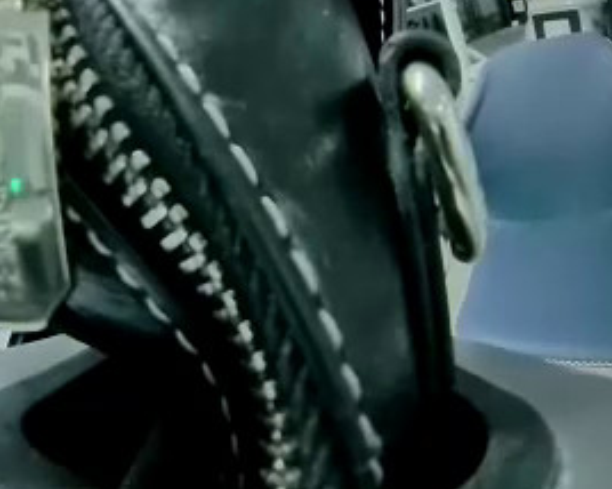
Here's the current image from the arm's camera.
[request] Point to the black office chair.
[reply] I can't see the black office chair here.
[request] Checking: how far is the blue chair from my camera right now (mm)? Answer in a sentence.
[reply] The depth at the blue chair is 714 mm.
[request] How far does the camera sit from the spot at pixel column 533, row 302 (mm)? Answer in a sentence.
[reply] In camera coordinates, the spot at pixel column 533, row 302 has a depth of 647 mm.
[request] How far is the spot at pixel column 540, row 158 from me, looking through this camera (mm)? Answer in a sentence.
[reply] Along the camera's viewing axis, the spot at pixel column 540, row 158 is 702 mm out.
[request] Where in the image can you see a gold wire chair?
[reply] I can't answer that: there isn't a gold wire chair in the photo.
